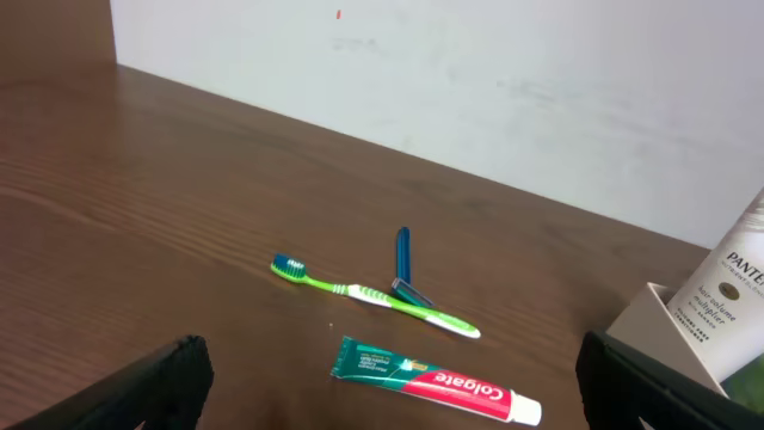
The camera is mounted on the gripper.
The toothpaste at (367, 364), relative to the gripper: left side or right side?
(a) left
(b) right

a

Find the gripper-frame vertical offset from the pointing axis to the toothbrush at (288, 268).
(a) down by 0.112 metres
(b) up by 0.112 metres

a

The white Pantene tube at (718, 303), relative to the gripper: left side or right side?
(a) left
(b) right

b

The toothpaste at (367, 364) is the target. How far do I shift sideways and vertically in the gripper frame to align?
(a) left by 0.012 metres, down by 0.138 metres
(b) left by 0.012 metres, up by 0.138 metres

a

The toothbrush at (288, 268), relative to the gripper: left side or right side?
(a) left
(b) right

a

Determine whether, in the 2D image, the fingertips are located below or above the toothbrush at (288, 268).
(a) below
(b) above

a

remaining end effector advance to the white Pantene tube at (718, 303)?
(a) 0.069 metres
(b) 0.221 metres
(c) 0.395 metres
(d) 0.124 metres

d

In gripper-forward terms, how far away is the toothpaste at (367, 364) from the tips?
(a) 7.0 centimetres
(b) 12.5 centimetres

b

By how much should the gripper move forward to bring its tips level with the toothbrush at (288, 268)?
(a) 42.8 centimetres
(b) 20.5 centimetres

b

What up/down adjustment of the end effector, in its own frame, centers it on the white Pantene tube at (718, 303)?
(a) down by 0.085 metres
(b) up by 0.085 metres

a

